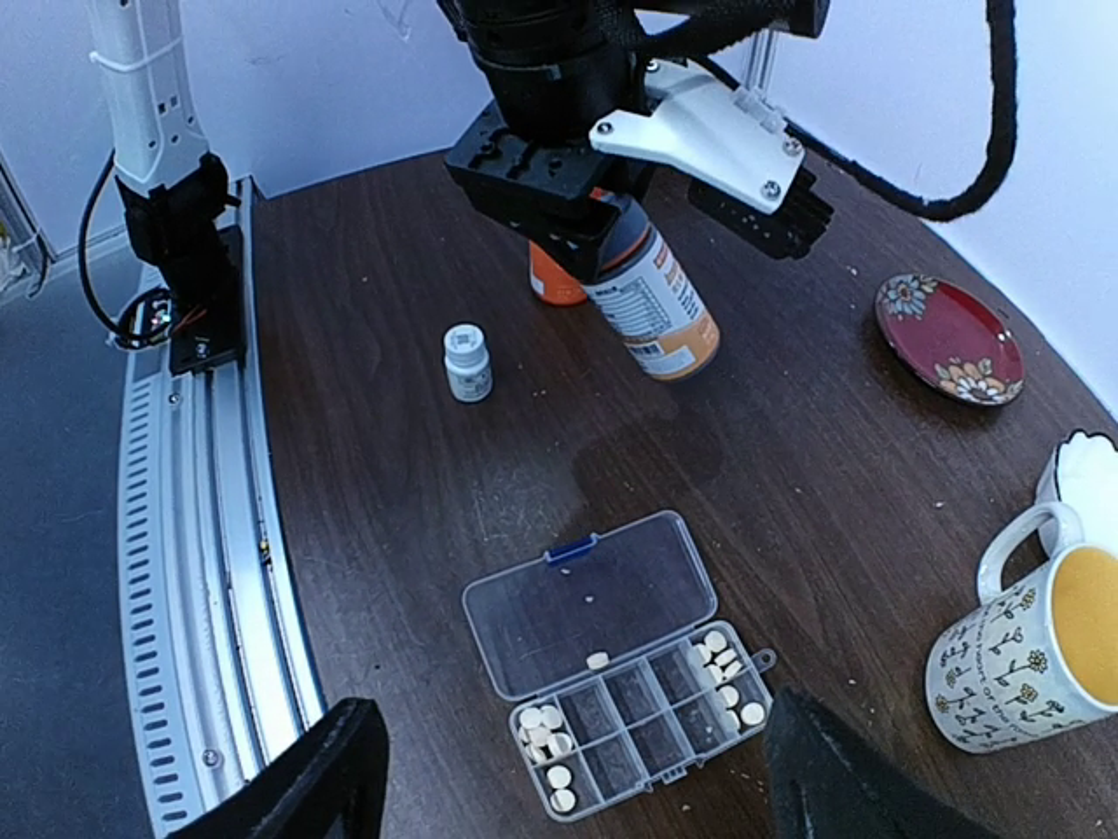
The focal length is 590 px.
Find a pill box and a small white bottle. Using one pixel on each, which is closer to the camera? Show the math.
Pill box: at (626, 593), depth ≈ 32.6 cm
Small white bottle: at (467, 357), depth ≈ 37.2 cm
Comparison: 32.6 < 37.2
Closer: pill box
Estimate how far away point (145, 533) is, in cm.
32.9
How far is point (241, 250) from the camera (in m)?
0.515
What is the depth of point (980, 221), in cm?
52.9
